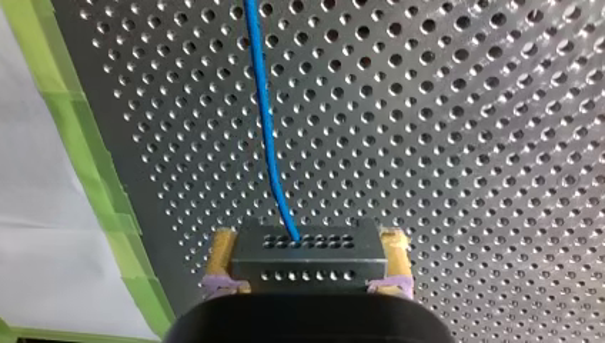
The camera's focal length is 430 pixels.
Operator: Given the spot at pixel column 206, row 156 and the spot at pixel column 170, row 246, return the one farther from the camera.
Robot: spot at pixel column 170, row 246
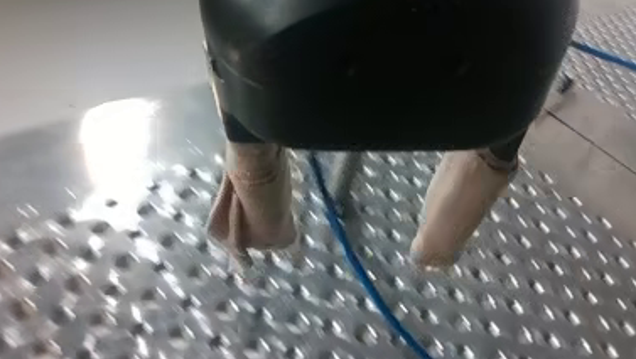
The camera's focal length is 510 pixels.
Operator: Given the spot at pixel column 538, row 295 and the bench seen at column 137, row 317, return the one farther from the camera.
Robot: spot at pixel column 538, row 295
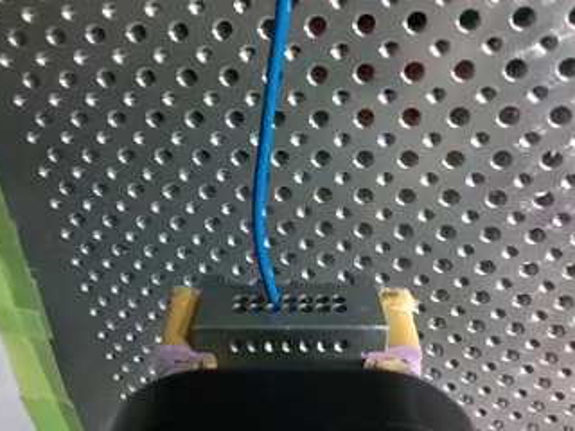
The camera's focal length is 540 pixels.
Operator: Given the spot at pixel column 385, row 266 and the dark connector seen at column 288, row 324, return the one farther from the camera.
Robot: spot at pixel column 385, row 266
